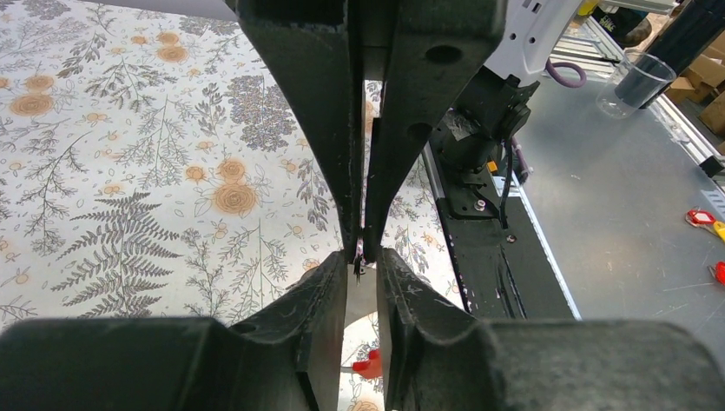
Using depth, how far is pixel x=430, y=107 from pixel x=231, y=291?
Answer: 30.1 centimetres.
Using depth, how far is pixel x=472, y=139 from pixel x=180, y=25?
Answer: 47.9 centimetres.
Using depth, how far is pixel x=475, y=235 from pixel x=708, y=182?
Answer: 47.7 centimetres.
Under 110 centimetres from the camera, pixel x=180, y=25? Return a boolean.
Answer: True
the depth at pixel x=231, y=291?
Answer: 34.3 centimetres.
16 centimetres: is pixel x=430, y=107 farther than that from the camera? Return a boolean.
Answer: False
